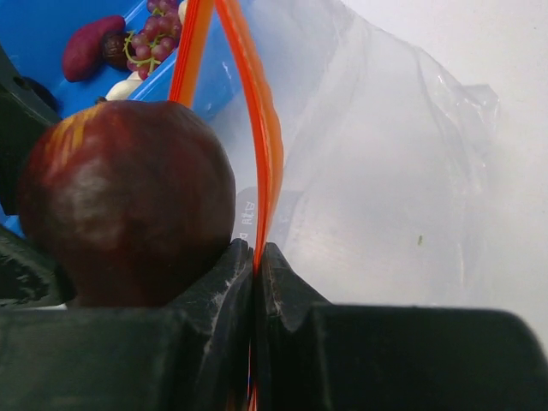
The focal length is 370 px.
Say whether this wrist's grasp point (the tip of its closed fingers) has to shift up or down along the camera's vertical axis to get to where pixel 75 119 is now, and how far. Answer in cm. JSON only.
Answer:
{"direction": "up", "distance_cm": 4.4}

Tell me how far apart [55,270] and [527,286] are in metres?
0.336

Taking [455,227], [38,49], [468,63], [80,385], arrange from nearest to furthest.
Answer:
[80,385], [455,227], [468,63], [38,49]

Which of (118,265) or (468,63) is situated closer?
(118,265)

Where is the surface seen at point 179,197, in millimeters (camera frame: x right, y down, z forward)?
(-29, -2, 110)

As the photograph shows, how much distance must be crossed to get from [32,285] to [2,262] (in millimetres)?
11

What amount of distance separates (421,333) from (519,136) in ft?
1.230

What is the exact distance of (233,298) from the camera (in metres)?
0.087

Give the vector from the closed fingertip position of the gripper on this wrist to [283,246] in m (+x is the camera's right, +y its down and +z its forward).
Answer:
(0.018, 0.023, 0.222)

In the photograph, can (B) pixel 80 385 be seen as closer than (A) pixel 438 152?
Yes

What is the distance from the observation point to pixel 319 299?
0.090 meters

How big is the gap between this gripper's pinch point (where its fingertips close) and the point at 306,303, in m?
0.066

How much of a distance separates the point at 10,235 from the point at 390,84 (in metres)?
0.369

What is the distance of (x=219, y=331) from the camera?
6.9cm

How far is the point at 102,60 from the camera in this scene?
1.651ft

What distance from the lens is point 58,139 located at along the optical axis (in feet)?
0.351

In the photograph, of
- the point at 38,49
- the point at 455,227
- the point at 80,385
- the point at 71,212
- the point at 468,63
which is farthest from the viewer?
the point at 38,49

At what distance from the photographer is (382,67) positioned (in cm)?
39.4

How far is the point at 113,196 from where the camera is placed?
10.2 cm

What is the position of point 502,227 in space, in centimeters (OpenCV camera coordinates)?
(19.5, 1.9, 32.0)

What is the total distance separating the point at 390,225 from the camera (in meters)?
0.347

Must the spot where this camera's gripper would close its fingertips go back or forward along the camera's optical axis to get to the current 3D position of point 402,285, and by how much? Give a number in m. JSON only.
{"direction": "forward", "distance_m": 0.181}

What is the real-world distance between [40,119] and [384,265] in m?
0.287

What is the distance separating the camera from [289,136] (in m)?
0.398

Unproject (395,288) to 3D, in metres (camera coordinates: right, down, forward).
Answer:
(0.107, 0.074, 0.331)

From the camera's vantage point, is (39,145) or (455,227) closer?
(39,145)
